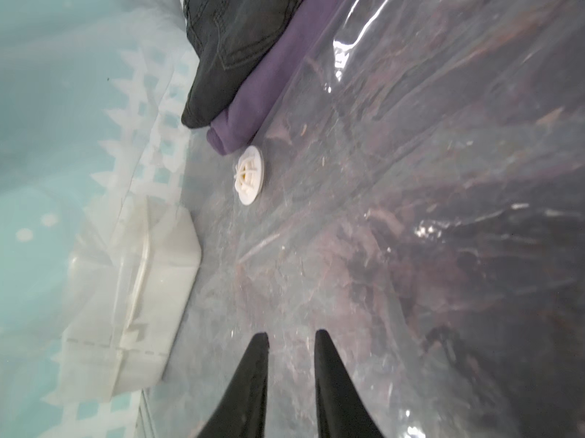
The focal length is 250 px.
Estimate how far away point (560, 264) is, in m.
0.08
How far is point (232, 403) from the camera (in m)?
0.06
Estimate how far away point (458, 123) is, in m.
0.11
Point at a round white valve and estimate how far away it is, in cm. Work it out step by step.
Location: (249, 175)
Opposite edges: (244, 204), (254, 146)
Apparent span = sqrt((254 - 244)^2 + (204 - 146)^2) = 59 px
Actual span: about 5.6 cm
Depth = focal length * actual span / apparent span = 250 * 5.6 / 59 = 23.7 cm
